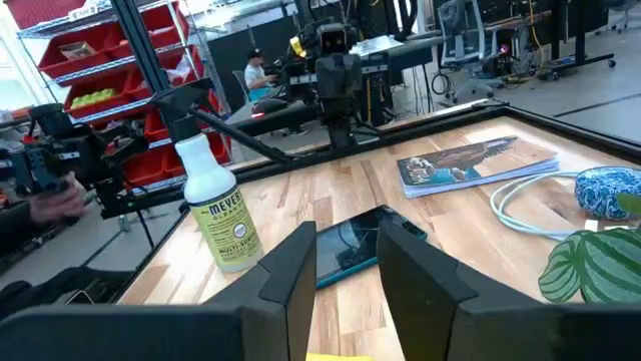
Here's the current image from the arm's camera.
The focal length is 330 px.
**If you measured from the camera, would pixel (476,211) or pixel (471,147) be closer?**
pixel (476,211)

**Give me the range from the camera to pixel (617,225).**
33.6 centimetres

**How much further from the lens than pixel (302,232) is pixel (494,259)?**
24.5 centimetres

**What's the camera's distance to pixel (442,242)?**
38.9 centimetres

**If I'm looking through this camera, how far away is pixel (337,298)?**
35.2 centimetres

